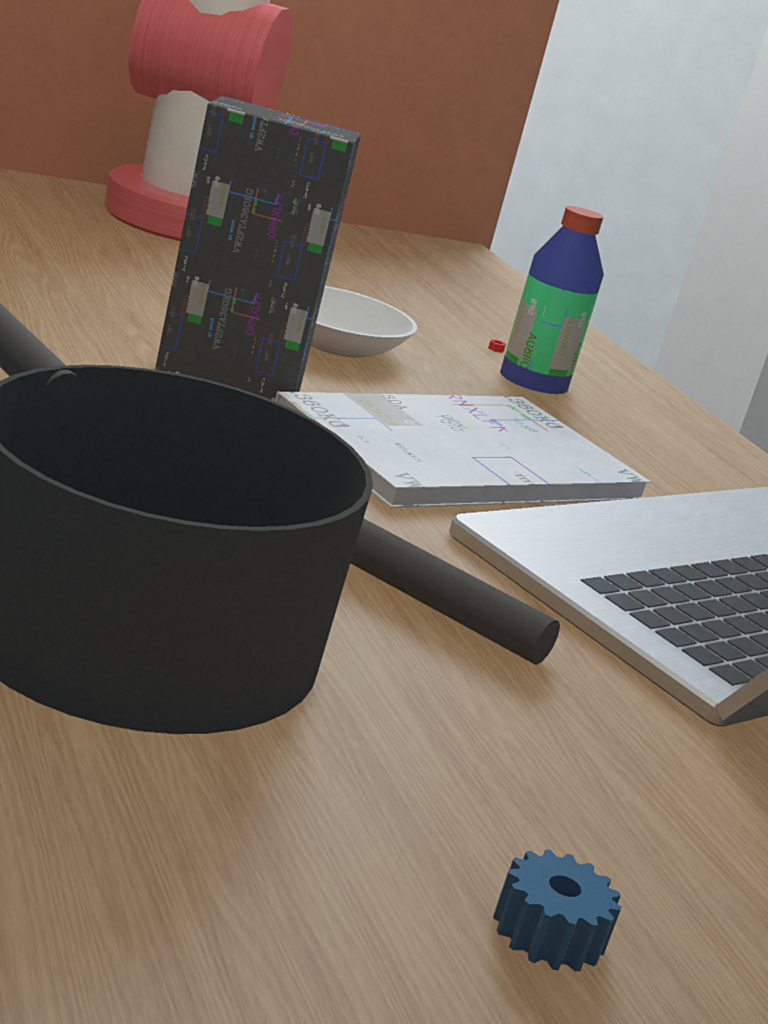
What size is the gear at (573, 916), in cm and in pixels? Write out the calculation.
Real span: about 4.2 cm
Endpoints: (502, 890), (612, 931)
Span in pixels = sqrt((612 - 502)^2 + (931 - 890)^2) = 117 px
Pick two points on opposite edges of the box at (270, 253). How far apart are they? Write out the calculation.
Real span: about 9.6 cm
Endpoints: (182, 232), (329, 267)
Span in pixels = sqrt((329 - 182)^2 + (267 - 232)^2) = 151 px
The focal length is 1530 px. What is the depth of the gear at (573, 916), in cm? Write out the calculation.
Distance = focal length * real span / span in pixels = 1530 * 4.2 / 117 = 54.9 cm
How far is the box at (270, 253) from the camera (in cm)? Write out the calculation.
Distance = focal length * real span / span in pixels = 1530 * 9.6 / 151 = 97.3 cm
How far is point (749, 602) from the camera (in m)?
0.868
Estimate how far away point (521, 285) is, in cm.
150.1
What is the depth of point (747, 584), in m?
0.891
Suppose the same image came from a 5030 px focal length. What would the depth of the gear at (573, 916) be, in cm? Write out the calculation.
Distance = focal length * real span / span in pixels = 5030 * 4.2 / 117 = 180.6 cm
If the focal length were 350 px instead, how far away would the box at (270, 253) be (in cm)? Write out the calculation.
Distance = focal length * real span / span in pixels = 350 * 9.6 / 151 = 22.3 cm
